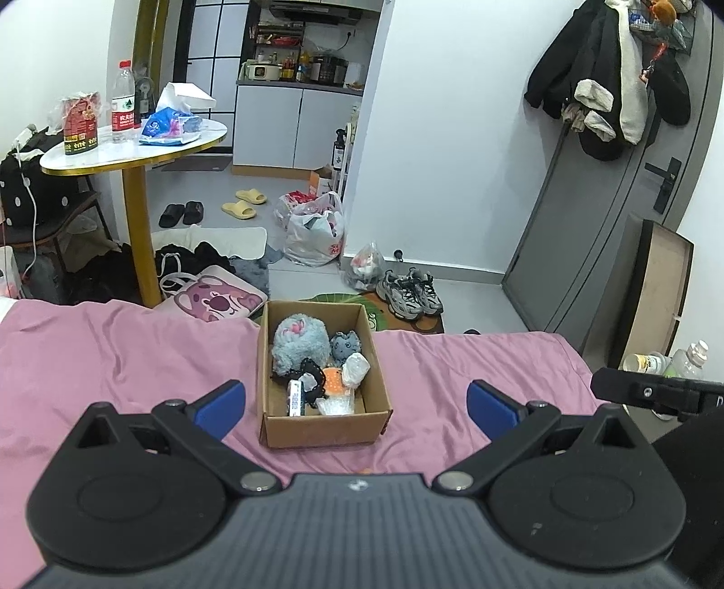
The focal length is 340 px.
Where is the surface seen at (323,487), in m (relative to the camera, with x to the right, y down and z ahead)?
(-0.007, 0.036, 0.059)

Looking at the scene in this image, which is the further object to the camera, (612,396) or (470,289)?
(470,289)

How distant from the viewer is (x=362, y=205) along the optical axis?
4.729ft

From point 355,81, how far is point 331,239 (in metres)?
1.57

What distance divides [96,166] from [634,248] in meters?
1.25

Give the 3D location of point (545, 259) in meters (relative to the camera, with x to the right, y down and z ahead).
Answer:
(0.907, -0.214, 1.443)

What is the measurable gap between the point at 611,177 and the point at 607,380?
4.387 feet

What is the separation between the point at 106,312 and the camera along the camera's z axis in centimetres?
51.1

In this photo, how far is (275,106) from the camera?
2093 millimetres

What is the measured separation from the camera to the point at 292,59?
2.13 m

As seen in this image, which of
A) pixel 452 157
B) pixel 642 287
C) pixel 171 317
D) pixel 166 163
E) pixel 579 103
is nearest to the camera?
pixel 171 317

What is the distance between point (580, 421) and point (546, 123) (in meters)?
1.65

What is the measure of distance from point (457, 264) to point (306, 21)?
2.27m

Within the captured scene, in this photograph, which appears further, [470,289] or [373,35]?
[373,35]

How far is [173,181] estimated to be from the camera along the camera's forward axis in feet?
7.11

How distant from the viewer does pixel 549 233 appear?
1.42 metres

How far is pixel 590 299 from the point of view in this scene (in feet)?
3.76

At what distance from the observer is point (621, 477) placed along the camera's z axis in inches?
1.89

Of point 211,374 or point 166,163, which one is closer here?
point 211,374

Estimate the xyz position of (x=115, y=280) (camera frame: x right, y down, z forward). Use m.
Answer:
(-0.919, -0.088, 1.041)

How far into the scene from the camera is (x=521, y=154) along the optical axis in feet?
4.34

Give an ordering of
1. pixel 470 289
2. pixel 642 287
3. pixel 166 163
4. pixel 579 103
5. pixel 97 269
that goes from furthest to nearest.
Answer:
pixel 166 163, pixel 470 289, pixel 97 269, pixel 579 103, pixel 642 287

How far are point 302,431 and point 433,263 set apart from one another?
4.635 ft
